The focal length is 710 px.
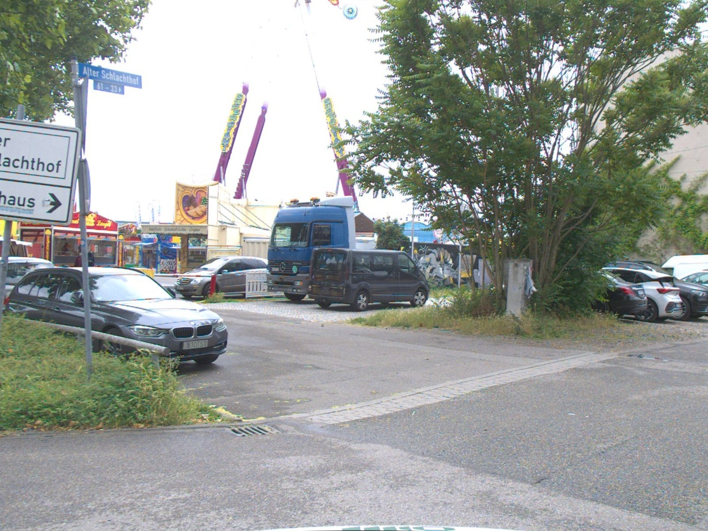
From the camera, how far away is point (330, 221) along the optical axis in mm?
25876

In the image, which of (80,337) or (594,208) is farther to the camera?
(594,208)

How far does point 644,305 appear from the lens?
19.8m

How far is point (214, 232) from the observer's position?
33.8 m

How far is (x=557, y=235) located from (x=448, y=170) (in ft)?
10.5

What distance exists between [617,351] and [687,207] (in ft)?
106

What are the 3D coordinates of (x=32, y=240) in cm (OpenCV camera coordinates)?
(-1822, -137, 4071)

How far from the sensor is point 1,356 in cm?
866

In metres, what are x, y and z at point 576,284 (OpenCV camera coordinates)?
(5.63, 0.45, 18.04)

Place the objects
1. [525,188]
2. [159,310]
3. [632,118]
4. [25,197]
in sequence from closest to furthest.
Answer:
[25,197]
[159,310]
[632,118]
[525,188]

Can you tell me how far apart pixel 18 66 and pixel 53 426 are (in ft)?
18.6

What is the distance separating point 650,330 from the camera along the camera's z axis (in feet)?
56.2

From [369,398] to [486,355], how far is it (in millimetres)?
4191

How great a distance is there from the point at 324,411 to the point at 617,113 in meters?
10.9

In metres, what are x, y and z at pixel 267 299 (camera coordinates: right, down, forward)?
(-3.39, 1.28, 27.91)

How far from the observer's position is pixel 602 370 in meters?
10.7

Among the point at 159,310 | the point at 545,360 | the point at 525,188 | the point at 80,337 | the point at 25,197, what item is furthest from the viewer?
the point at 525,188

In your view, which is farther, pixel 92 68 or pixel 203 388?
pixel 203 388

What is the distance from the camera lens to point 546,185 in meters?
18.0

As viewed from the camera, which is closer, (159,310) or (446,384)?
(446,384)

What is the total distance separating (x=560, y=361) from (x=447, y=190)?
6.40m

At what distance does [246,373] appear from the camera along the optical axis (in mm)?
10570

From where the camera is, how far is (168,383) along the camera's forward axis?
759 cm
